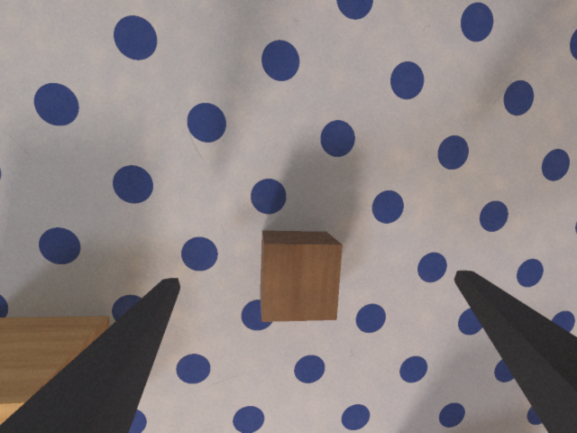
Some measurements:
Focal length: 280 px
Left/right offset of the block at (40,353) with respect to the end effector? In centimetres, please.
The lateral offset of the block at (40,353) from the gripper fingertips is 9.8cm left.

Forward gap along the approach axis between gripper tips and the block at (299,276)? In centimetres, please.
Along the gripper's pointing direction, the block at (299,276) lies ahead of the fingertips by 0.6cm.

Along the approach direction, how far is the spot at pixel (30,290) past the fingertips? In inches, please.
Only counting the approach direction, the spot at pixel (30,290) is forward of the fingertip plane by 0.5in.

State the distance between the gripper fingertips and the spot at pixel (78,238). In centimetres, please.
From the end effector fingertips to the spot at pixel (78,238) it is 10.1cm.

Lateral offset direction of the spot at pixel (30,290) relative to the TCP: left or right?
To bring the tool in line with the spot at pixel (30,290), nudge it left.

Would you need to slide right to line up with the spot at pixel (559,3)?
Yes

